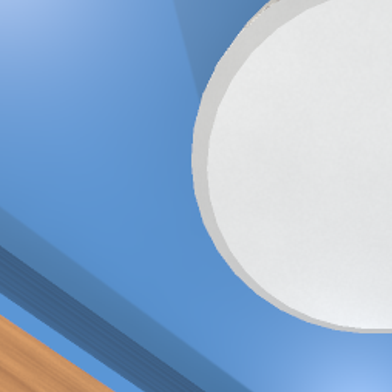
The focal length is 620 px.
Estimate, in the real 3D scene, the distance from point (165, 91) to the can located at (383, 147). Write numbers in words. six centimetres
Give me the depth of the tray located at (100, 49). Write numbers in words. seventeen centimetres
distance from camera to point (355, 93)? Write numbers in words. twelve centimetres
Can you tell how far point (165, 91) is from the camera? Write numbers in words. seventeen centimetres
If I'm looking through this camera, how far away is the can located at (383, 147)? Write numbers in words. thirteen centimetres
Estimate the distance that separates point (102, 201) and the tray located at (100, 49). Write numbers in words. four centimetres
